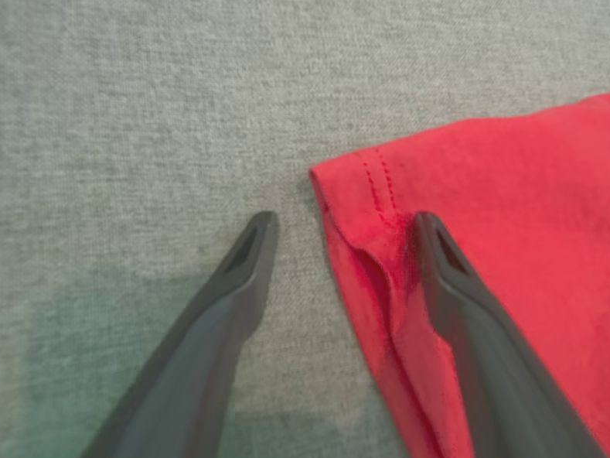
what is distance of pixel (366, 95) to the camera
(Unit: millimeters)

I'd say 107 millimeters.

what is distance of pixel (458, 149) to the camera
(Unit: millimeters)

I'd say 108 millimeters.

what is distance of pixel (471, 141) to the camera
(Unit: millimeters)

I'd say 109 millimeters.

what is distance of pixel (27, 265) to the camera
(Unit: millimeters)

I'd say 80 millimeters.

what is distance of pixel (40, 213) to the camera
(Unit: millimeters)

I'd say 81 millimeters.

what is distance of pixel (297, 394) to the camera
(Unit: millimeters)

I'd say 91 millimeters.

